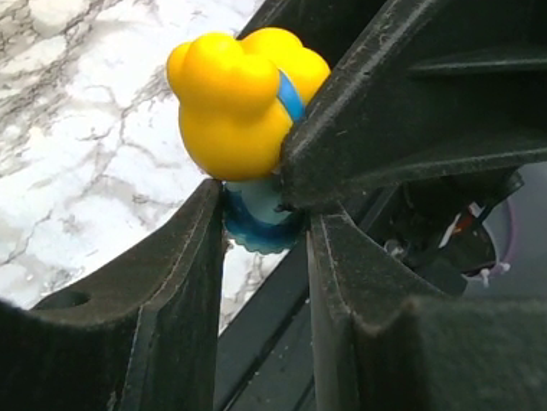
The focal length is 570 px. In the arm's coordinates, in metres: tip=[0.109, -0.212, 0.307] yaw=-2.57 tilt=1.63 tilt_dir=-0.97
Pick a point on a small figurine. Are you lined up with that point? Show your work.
Small figurine: pixel (245, 91)
Where the gripper would land if it went straight down: (267, 194)
Offset right in the image ≈ -0.024 m
Offset up in the image ≈ -0.015 m (measured parallel to the ground, though from here the point appears above the landing spot)
Image right, in the arm's axes = (cos(yaw), sin(yaw)) = (cos(-2.57), sin(-2.57)) = (-0.841, -0.541)
Image up, in the arm's axes = (-sin(yaw), cos(yaw)) = (0.541, -0.841)
Move = offset right · image right + offset up · image up = -0.024 · (-0.841, -0.541) + (-0.015) · (0.541, -0.841) = (0.012, 0.026) m
Goal = tip + move = (0.109, -0.212) + (0.012, 0.026) = (0.121, -0.186) m
Distance to move = √(0.012² + 0.026²) = 0.029 m
Lined up (within 0.02 m)? 0.029 ≥ 0.02, so no
